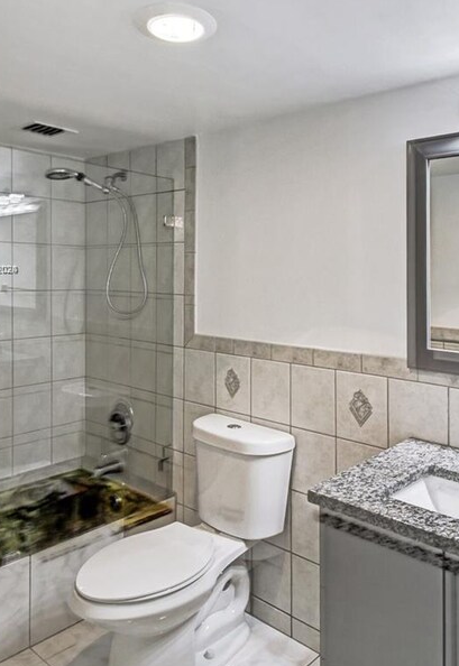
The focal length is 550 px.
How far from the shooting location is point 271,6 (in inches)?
49.6

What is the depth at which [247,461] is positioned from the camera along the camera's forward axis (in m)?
2.19

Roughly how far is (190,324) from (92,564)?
109 cm

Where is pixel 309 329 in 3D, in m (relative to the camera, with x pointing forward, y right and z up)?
(2.19, 0.32, 0.02)

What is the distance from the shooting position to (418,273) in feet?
6.06

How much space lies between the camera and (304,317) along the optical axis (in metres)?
2.20

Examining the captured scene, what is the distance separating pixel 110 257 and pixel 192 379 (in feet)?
2.34

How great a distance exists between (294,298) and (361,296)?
31cm

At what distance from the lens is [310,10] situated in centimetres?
128

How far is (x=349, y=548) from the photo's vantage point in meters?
1.48

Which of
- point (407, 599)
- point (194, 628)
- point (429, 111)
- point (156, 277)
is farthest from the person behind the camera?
point (156, 277)

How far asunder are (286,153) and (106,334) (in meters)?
1.24

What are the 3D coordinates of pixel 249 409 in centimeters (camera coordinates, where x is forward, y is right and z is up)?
(241, 9, -32)

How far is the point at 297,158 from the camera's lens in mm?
2152

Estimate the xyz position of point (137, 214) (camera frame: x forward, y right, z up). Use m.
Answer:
(2.67, -0.45, 0.59)

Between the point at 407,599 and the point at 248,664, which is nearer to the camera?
the point at 407,599

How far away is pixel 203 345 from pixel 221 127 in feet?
3.29

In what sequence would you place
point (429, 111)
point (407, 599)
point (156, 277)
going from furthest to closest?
point (156, 277) → point (429, 111) → point (407, 599)

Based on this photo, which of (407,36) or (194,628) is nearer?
(407,36)

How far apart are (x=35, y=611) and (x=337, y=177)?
2067mm

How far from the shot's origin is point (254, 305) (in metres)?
2.38

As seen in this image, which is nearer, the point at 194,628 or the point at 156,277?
the point at 194,628

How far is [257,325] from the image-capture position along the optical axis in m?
2.38
